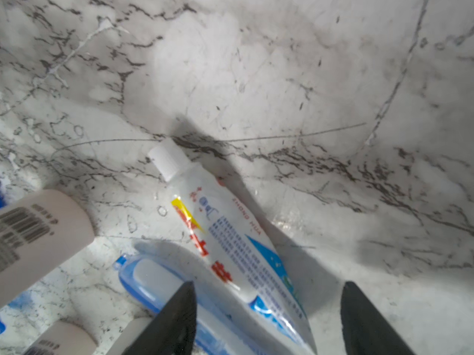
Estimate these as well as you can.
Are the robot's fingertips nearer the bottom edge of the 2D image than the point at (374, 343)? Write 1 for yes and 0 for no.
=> 0.
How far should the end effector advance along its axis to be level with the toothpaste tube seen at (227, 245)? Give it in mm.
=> 11 mm or so.
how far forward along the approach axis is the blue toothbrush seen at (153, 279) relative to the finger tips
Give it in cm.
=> Close to 2.3 cm.
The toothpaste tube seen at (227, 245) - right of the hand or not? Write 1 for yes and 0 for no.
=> 0
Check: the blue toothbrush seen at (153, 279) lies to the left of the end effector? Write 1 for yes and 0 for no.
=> 1
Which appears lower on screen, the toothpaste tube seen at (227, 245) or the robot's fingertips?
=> The robot's fingertips are lower in the image.
